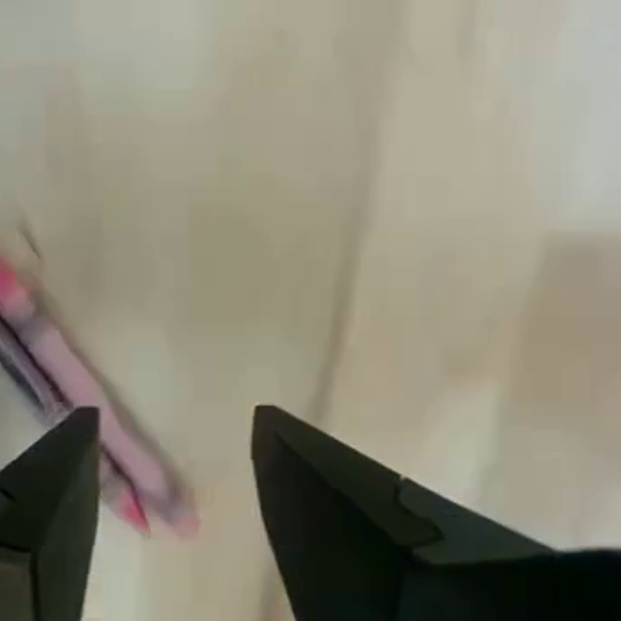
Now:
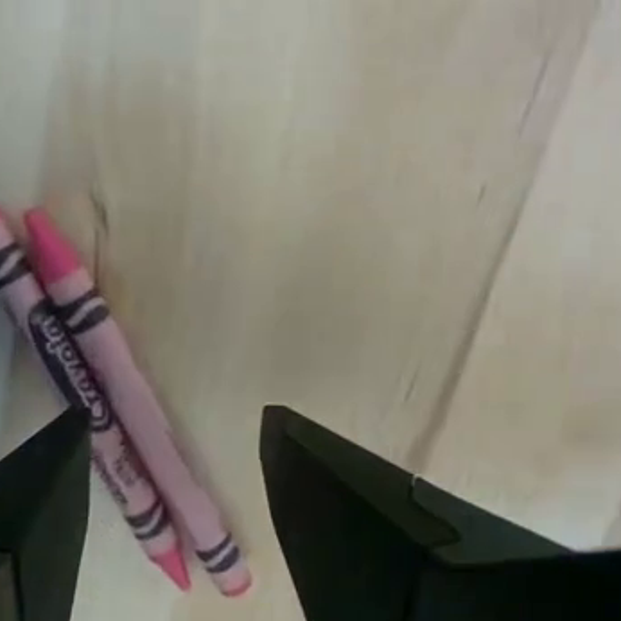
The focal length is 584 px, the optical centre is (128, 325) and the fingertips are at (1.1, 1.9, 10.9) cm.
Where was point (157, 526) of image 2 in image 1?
[114, 486]
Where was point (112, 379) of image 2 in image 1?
[60, 373]
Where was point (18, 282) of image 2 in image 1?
out of view
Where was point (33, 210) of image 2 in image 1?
out of view
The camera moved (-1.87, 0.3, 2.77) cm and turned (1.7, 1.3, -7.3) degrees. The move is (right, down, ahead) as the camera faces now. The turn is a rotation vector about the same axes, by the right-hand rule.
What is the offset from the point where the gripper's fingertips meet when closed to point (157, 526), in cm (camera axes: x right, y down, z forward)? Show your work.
Match in image 1: (114, 486)
Lens distortion: small
With the camera's turn undone = (114, 486) rotated by (-1.7, -1.3, 7.3) degrees = (79, 501)
Shift in x = 79 - 157 = -78 px
Pixels from centre = 79 - 128 = -49 px
Depth = (focal length * move right - pixels from centre * move ahead) / shift = (584 * (-1.87) - (-49) * 2.77) / (-78) = (-1092.08 - (-135.73)) / (-78) = -956.35 / (-78) = 12.3 cm
Right of the camera = (x - centre x) * depth / focal length = (157 - 128) * 12.3 / 584 = 0.6 cm
Down from the camera = (y - centre y) * depth / focal length = (526 - 325) * 12.3 / 584 = 4.2 cm
From the fingertips = (right, down, depth) - fingertips = (0.6, 4.2, 12.3) - (1.1, 1.9, 10.9) = (-0.5, 2.3, 1.4) cm
Between the fingers? no
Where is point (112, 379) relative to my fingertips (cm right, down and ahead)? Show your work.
Match in image 1: (60, 373)
Lens distortion: small
With the camera's turn undone = (60, 373) rotated by (-1.7, -1.3, 7.3) degrees = (40, 381)
Shift in x = 40 - 112 = -72 px
Pixels from centre = 40 - 128 = -88 px
Depth = (focal length * move right - pixels from centre * move ahead) / shift = (584 * (-1.87) - (-88) * 2.77) / (-72) = (-1092.08 - (-243.76)) / (-72) = -848.32 / (-72) = 11.8 cm
Right of the camera = (x - centre x) * depth / focal length = (112 - 128) * 11.8 / 584 = -0.3 cm
Down from the camera = (y - centre y) * depth / focal length = (379 - 325) * 11.8 / 584 = 1.1 cm
From the fingertips = (right, down, depth) - fingertips = (-0.3, 1.1, 11.8) - (1.1, 1.9, 10.9) = (-1.4, -0.8, 0.9) cm
Between the fingers? maybe
